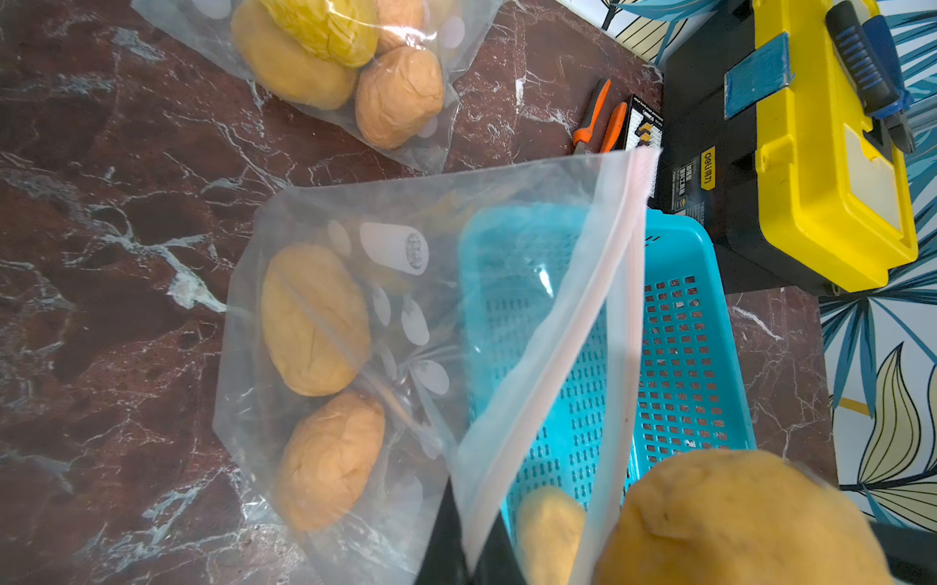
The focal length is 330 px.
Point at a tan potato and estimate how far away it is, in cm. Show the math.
Pixel: (333, 449)
Opposite edges: (288, 443), (368, 477)
Size in pixels = sqrt((368 - 288)^2 + (477 - 443)^2) = 87 px
Physical size: about 5.3 cm
Distance = focal length * physical size / size in pixels = 330 * 5.3 / 87 = 20.1 cm
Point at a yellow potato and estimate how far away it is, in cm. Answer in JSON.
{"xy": [314, 82], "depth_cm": 25.5}
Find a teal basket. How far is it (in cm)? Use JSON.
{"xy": [678, 283], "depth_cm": 33.1}
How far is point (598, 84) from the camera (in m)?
0.436
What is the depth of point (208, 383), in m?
0.233
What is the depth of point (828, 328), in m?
0.597
